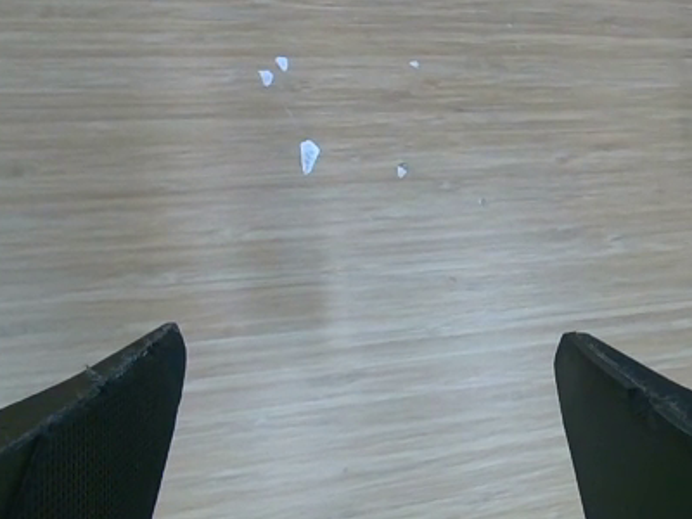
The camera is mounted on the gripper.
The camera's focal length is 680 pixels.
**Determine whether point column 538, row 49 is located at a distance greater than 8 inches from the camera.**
Yes.

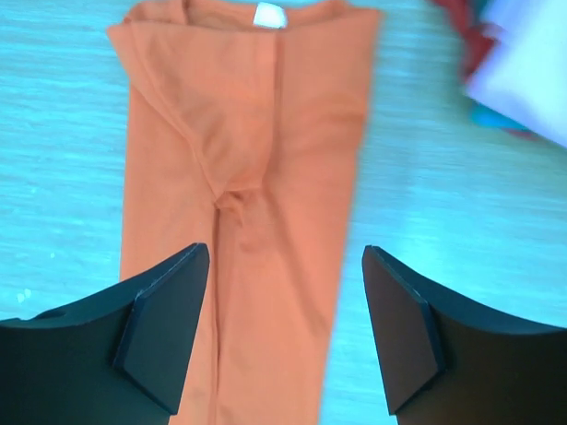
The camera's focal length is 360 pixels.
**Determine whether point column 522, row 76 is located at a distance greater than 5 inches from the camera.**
Yes.

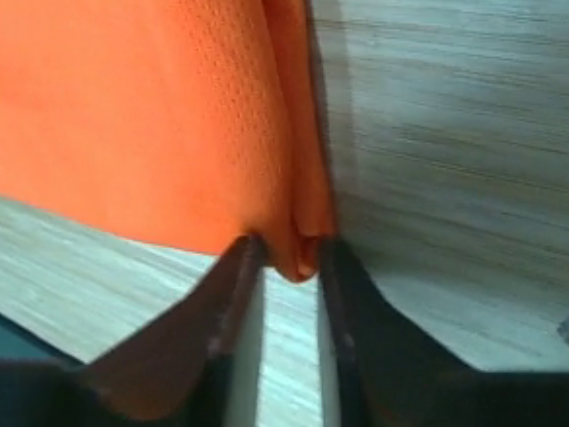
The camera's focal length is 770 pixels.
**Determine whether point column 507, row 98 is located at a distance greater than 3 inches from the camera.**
Yes.

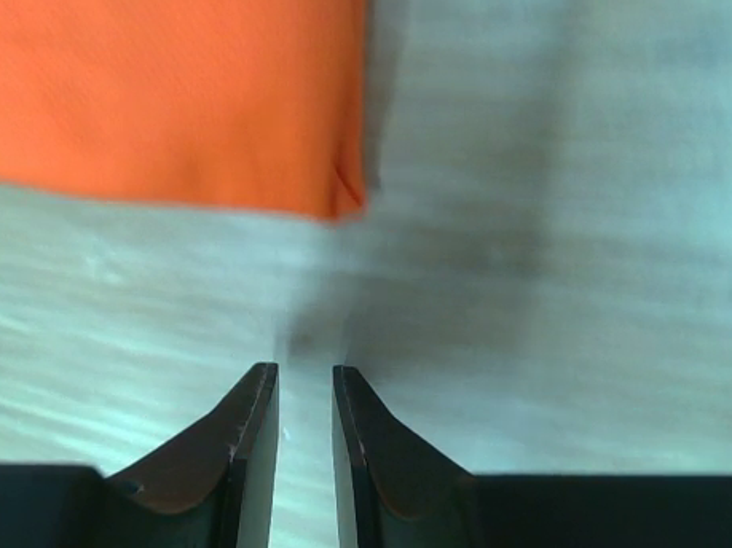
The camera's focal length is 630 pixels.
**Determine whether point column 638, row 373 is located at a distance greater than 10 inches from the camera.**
No.

